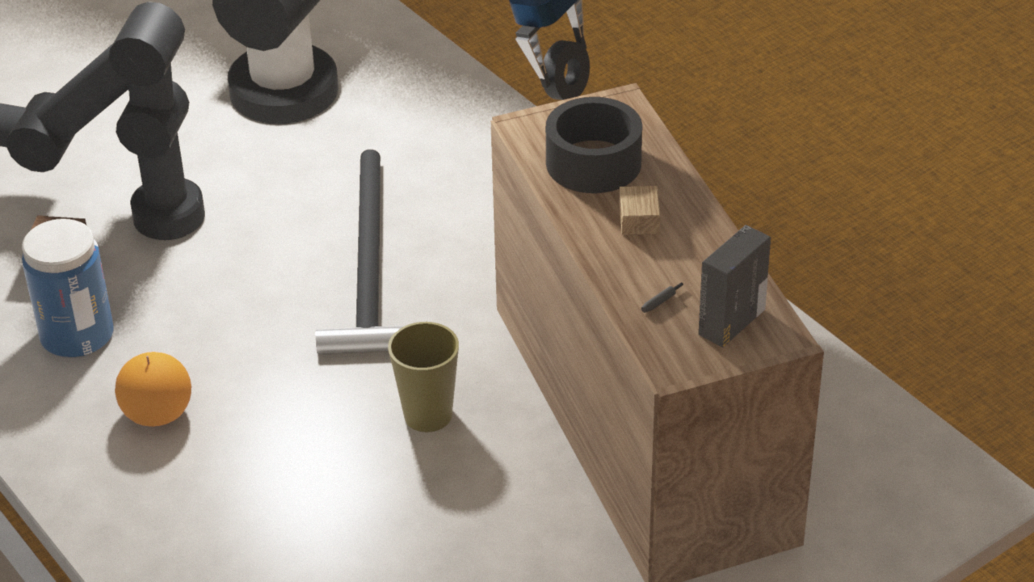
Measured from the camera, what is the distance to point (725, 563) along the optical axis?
2099 mm

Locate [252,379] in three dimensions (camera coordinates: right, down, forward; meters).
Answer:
(-0.287, 0.096, 2.319)

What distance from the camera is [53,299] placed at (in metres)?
2.287

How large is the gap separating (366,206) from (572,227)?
1.541 feet

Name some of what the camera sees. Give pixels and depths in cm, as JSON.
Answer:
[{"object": "block", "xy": [639, 210], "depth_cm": 206.9}, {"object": "cup", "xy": [425, 373], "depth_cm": 218.3}]

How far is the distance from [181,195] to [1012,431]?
1369 millimetres

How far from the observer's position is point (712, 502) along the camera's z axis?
2032mm

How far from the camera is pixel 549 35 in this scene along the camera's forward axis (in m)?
3.978

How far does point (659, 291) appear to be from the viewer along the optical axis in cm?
201.7

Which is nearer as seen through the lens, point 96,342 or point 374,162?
point 96,342

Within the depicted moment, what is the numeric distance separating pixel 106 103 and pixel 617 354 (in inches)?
29.27

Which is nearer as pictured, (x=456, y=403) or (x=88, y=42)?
(x=456, y=403)

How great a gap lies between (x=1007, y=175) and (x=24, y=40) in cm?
170.8

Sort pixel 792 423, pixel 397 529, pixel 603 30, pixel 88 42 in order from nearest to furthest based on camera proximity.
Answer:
pixel 792 423
pixel 397 529
pixel 88 42
pixel 603 30

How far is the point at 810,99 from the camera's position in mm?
3815

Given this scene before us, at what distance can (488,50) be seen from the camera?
394.7 centimetres

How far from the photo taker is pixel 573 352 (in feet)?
7.001

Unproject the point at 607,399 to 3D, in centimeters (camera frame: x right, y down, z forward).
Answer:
(8.8, 10.5, 206.0)
